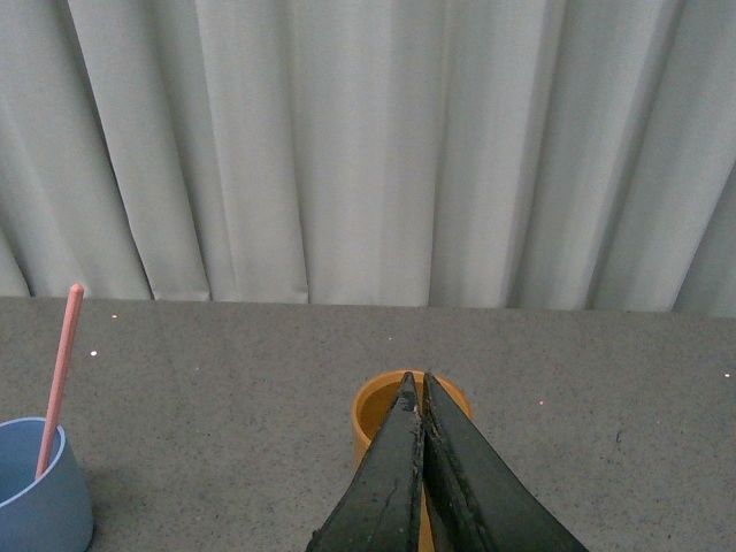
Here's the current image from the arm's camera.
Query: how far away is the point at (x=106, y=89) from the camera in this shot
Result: around 19.1in
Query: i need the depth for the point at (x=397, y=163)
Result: around 21.0in
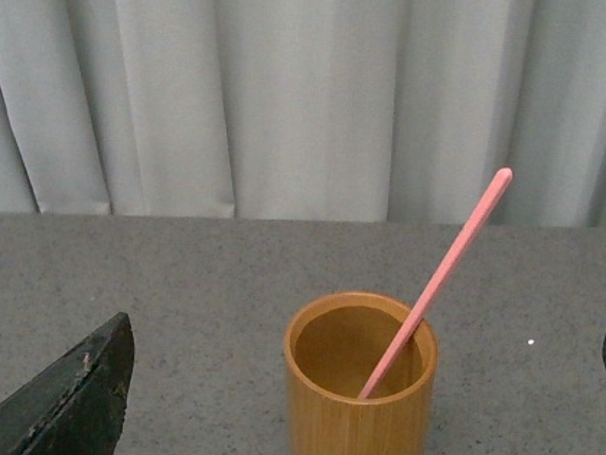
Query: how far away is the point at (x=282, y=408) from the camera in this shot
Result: around 16.9in
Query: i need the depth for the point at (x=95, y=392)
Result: around 3.4in
